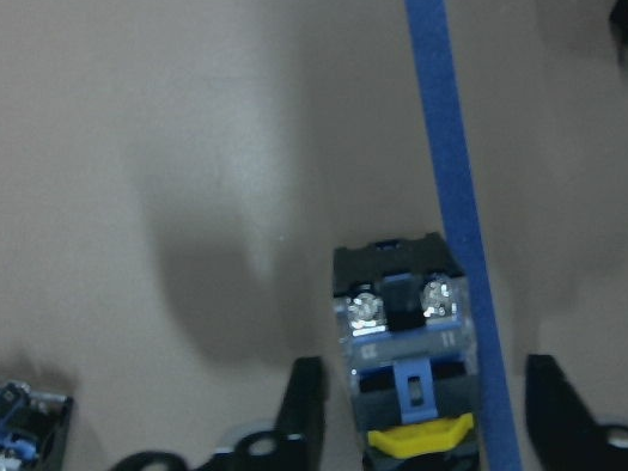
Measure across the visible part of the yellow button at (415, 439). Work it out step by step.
Physical size: about 2.2 cm
Edges: (375, 447), (471, 429)
Apparent size = sqrt((471 - 375)^2 + (447 - 429)^2) = 98 px
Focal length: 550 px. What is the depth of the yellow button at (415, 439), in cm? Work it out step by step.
Depth = focal length * physical size / apparent size = 550 * 2.2 / 98 = 12.3 cm
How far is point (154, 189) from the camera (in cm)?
14.5
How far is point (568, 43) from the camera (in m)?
0.15
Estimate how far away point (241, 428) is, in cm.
15.9
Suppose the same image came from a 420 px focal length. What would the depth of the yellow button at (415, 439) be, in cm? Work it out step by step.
Depth = focal length * physical size / apparent size = 420 * 2.2 / 98 = 9.4 cm
